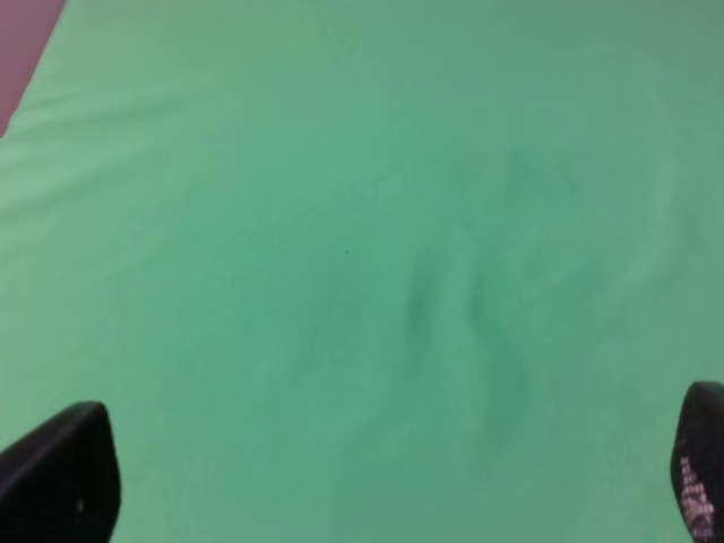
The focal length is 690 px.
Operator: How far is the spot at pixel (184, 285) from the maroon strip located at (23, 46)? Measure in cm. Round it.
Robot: It's about 23 centimeters.
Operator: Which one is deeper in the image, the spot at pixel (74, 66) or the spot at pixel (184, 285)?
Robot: The spot at pixel (74, 66) is further away.
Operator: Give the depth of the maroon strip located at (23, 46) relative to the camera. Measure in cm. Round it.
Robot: I'd say 48 centimeters.
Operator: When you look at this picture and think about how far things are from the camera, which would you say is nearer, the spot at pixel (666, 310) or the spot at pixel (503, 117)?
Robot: Looks like the spot at pixel (666, 310).
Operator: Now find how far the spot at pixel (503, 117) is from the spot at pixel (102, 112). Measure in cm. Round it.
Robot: It comes to 26 centimeters.
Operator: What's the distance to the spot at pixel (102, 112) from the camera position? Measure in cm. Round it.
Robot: Depth: 45 centimeters.
